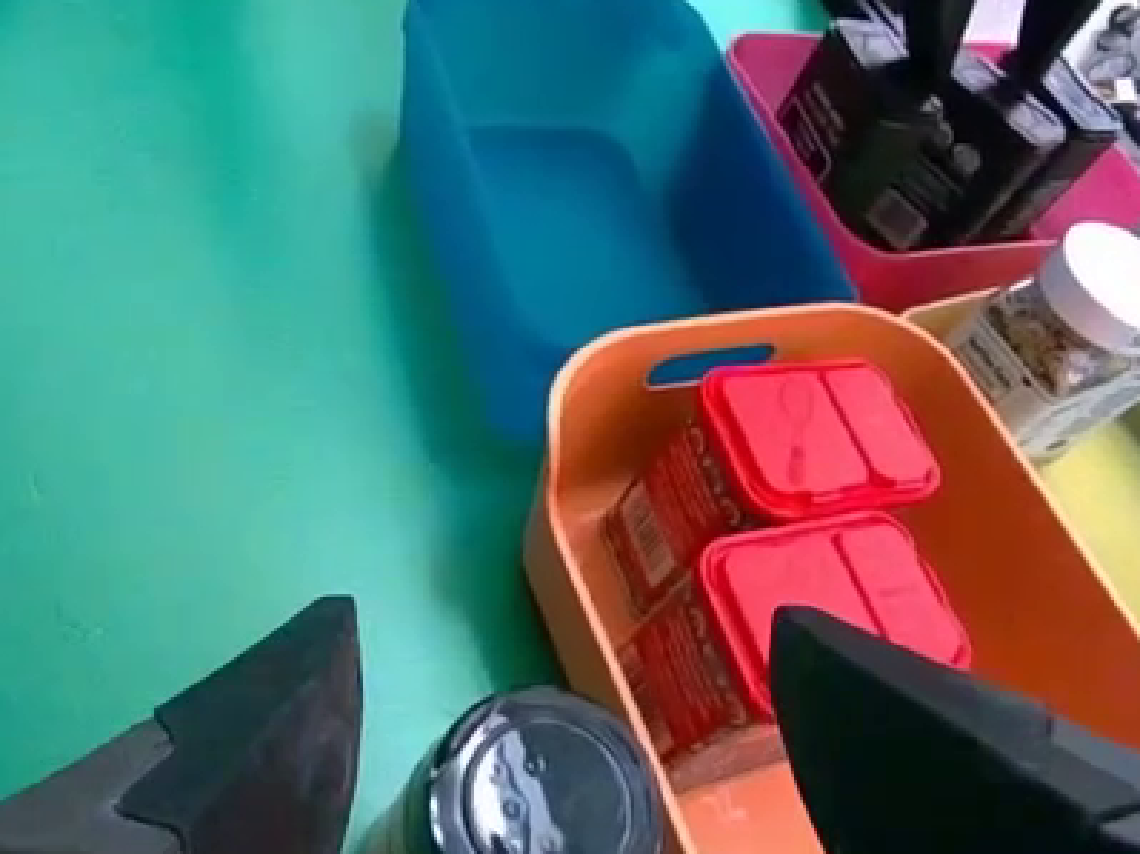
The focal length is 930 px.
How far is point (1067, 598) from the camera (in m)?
0.269
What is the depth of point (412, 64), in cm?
35.8
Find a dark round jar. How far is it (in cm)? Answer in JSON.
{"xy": [515, 844], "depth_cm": 15.6}
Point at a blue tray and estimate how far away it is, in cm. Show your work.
Pixel: (610, 207)
Edge pixels: (426, 229), (739, 88)
Size in pixels = sqrt((739 - 426)^2 + (229 - 88)^2) = 343 px
Actual size ≈ 14.0 cm
Depth = focal length * actual size / size in pixels = 930 * 14.0 / 343 = 38.0 cm
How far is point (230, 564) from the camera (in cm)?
28.6
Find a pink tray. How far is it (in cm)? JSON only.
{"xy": [904, 278], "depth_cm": 34.1}
